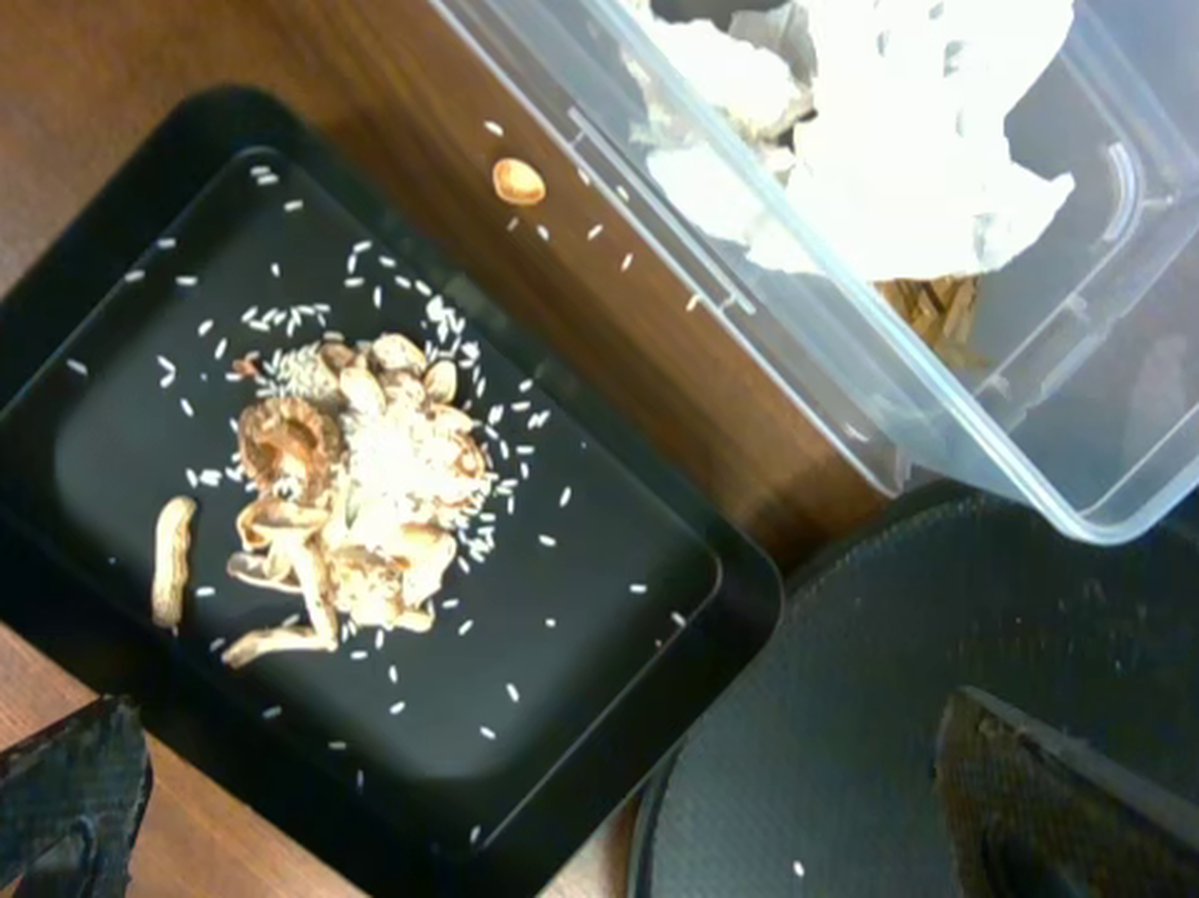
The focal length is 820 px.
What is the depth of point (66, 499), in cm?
29.9
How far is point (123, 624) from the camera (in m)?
0.30
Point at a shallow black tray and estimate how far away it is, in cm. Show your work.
Pixel: (31, 459)
Edge pixels: (31, 271), (616, 804)
Apparent span = sqrt((616 - 31)**2 + (804 - 271)**2) = 791 px
Real span ~ 27.4 cm
Depth = focal length * real span / apparent span = 820 * 27.4 / 791 = 28.4 cm
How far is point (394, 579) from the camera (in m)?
0.31
